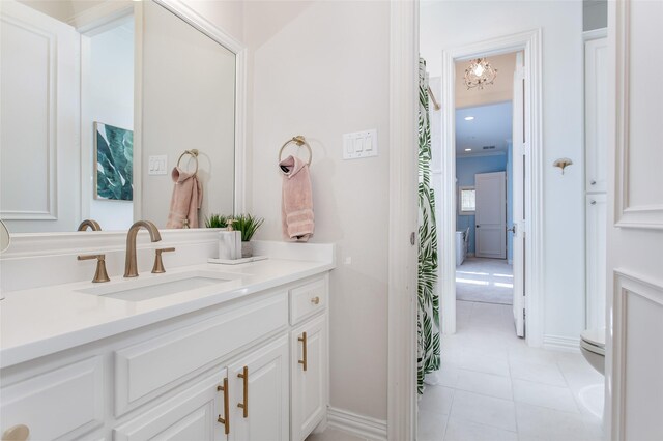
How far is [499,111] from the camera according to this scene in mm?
5316

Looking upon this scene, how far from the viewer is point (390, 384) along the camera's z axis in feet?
4.65

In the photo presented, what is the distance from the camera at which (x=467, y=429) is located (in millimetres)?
1592

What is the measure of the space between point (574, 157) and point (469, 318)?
1785mm

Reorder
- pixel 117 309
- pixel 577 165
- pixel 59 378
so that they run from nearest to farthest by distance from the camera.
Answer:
pixel 59 378
pixel 117 309
pixel 577 165

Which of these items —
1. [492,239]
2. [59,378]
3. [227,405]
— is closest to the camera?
[59,378]

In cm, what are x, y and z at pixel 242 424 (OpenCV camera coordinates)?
(-28, 64, 100)

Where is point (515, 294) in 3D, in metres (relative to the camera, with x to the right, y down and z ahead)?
(1.66, 0.67, 2.88)

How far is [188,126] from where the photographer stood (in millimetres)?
1539

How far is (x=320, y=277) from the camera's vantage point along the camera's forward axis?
1.48 m

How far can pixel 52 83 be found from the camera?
3.43ft

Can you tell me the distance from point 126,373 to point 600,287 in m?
3.06

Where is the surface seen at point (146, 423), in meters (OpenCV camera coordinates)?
(-0.42, 0.46, 0.73)

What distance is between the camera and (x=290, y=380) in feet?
4.09

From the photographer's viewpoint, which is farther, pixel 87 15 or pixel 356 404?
pixel 356 404

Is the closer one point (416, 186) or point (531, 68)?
point (416, 186)

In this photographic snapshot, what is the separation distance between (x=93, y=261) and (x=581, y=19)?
352cm

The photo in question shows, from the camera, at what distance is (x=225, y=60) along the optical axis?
1.72 m

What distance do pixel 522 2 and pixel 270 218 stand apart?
2.77 metres

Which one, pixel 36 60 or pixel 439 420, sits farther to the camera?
pixel 439 420

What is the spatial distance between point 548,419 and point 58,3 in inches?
109

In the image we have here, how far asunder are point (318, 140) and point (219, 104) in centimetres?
58

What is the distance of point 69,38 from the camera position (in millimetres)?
1082
